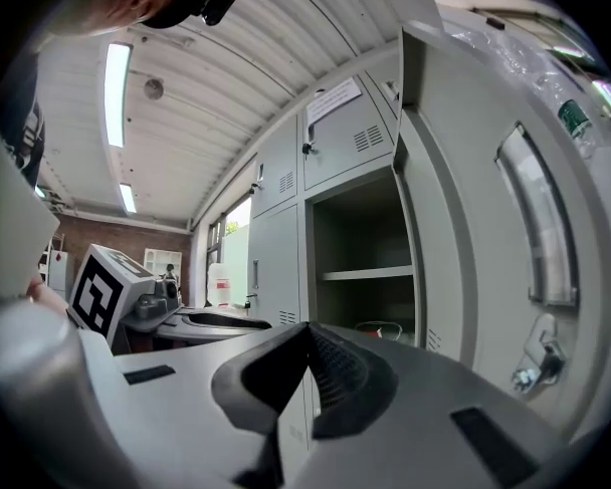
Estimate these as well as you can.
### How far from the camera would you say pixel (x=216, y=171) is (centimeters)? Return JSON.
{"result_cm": 223.9}

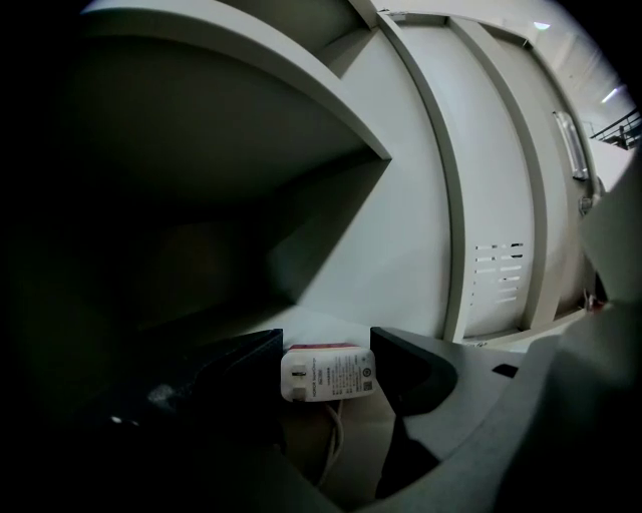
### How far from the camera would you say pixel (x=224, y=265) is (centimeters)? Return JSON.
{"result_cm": 30.4}

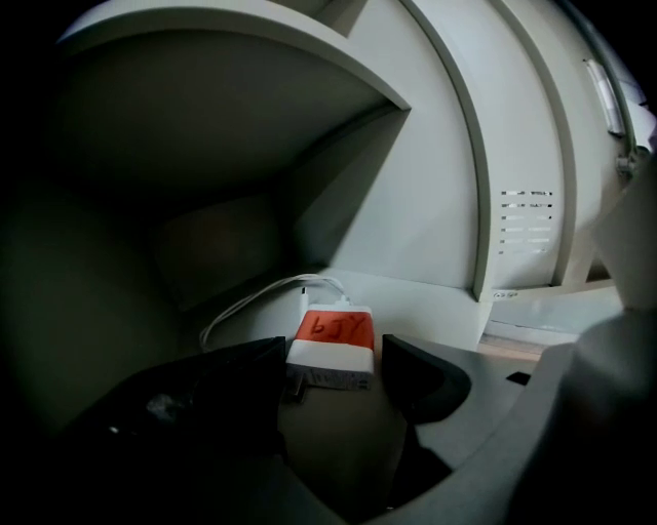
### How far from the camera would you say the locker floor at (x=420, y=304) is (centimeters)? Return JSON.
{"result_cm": 13.0}

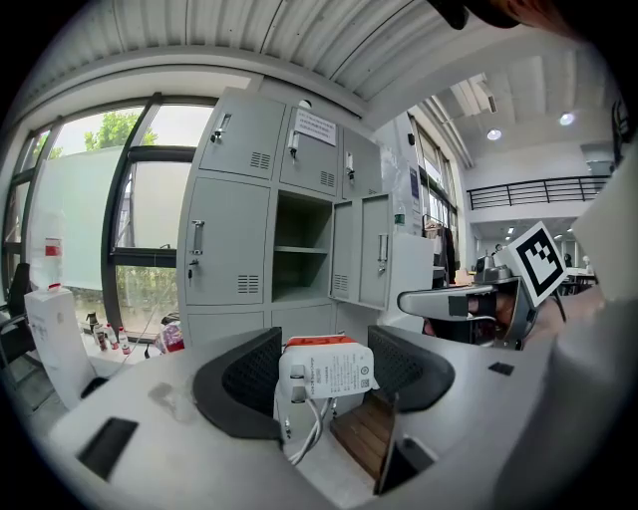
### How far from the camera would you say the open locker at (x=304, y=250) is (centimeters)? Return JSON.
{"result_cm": 62.1}

